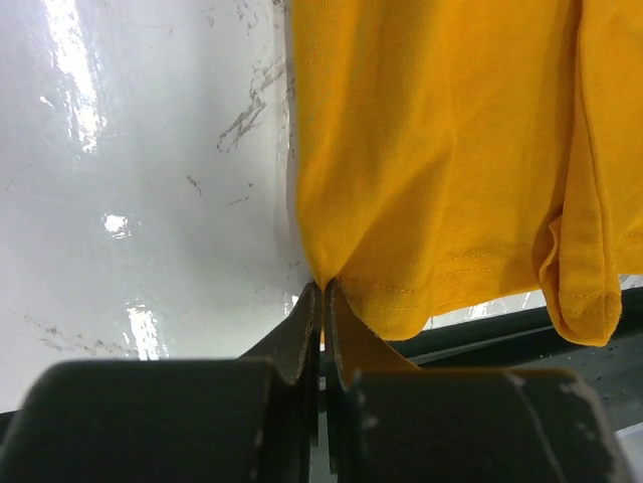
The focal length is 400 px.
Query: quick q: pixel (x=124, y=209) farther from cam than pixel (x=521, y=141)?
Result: no
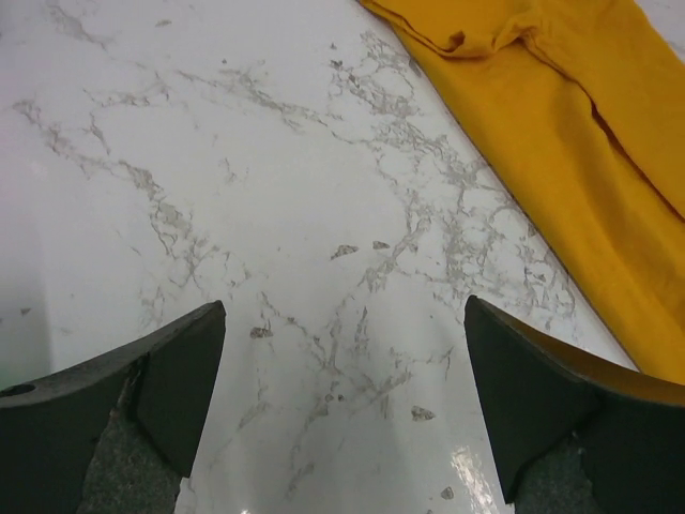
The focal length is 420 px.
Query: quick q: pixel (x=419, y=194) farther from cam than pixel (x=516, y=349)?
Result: yes
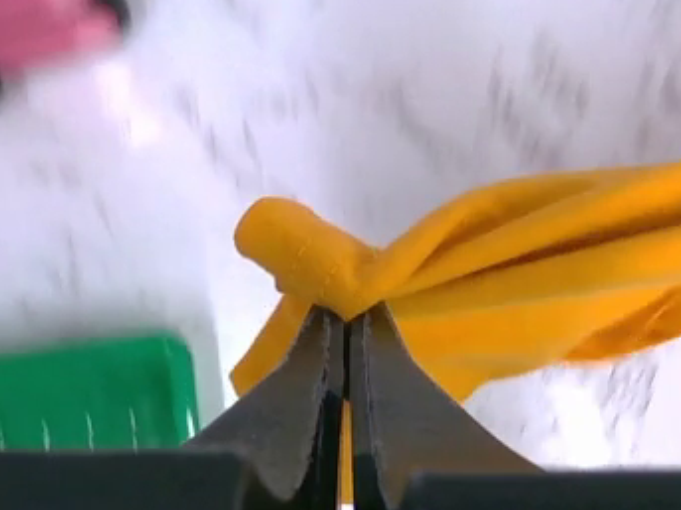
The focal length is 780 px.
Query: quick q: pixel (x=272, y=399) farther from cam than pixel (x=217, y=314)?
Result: no
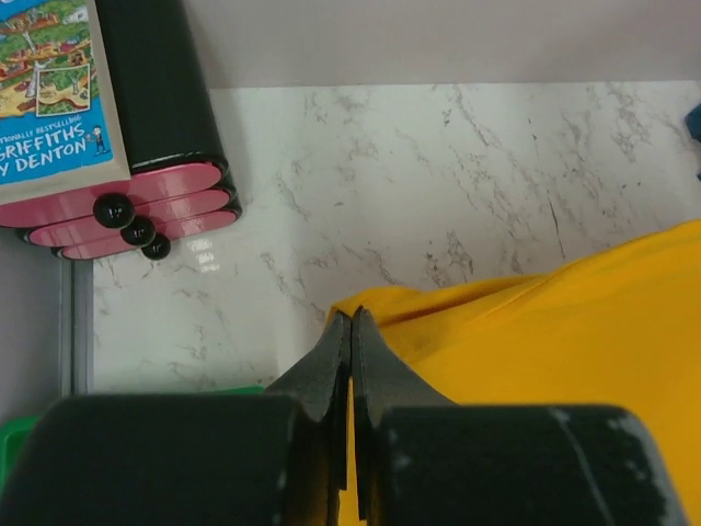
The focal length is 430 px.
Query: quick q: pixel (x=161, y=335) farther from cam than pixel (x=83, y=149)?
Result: yes
